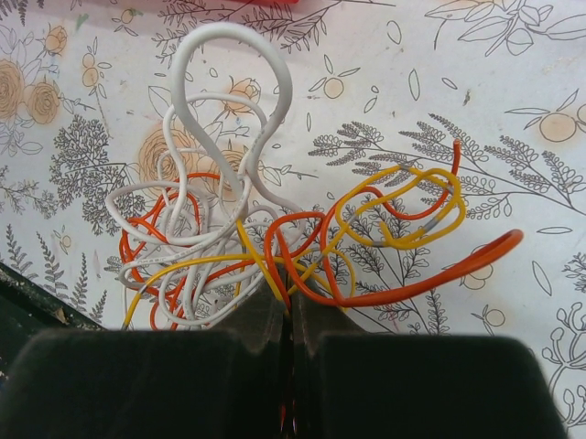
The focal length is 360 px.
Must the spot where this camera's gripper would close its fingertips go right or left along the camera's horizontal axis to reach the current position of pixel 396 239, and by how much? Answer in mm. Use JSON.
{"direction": "right", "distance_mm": 46}

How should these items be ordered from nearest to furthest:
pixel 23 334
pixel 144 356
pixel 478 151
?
pixel 144 356 → pixel 478 151 → pixel 23 334

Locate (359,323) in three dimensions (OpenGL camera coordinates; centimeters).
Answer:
(3.0, -4.5, -16.1)

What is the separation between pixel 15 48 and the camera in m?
0.24

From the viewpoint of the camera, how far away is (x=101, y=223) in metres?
0.21

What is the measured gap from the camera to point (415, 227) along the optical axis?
15.1 centimetres

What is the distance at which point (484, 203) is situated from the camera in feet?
0.47

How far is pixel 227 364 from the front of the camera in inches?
1.33

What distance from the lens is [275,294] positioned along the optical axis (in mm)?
105

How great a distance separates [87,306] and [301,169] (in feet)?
0.53

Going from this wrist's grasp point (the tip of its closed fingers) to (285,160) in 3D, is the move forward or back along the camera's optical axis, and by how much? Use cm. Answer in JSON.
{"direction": "forward", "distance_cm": 2.2}

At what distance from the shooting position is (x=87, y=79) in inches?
8.42

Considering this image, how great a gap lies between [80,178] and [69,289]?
0.07 meters

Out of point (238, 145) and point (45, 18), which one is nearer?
point (238, 145)

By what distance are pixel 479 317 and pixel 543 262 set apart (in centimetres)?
3.2

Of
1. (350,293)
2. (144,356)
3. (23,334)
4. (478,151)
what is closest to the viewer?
(144,356)

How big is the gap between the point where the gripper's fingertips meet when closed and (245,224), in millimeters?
38

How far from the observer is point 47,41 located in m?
0.23

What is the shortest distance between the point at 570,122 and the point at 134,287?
21.1cm

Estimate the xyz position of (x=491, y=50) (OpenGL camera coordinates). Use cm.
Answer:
(7.7, 6.8, -13.9)

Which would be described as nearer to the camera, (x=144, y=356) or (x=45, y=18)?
(x=144, y=356)

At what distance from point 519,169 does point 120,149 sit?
201 millimetres

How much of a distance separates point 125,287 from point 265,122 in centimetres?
12.6

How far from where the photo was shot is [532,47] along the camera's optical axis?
135 millimetres

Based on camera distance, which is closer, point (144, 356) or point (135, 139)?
point (144, 356)

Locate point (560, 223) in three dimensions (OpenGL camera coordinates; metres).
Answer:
(0.100, 0.000, -0.133)

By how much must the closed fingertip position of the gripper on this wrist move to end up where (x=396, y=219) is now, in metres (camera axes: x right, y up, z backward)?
(0.046, 0.021, -0.005)
